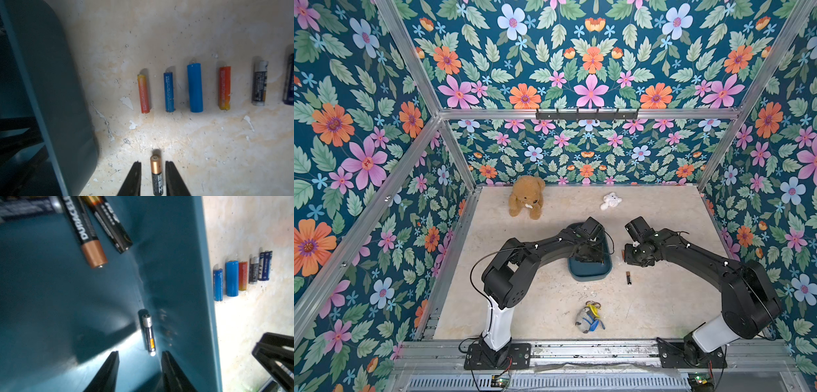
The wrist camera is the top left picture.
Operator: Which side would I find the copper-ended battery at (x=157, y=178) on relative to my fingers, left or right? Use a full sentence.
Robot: Measured against the claw, the copper-ended battery at (x=157, y=178) lies right.
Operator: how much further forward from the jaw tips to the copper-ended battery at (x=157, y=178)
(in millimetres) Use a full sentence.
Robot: The forward distance from the fingertips along the approach axis to the copper-ended battery at (x=157, y=178) is 28mm.
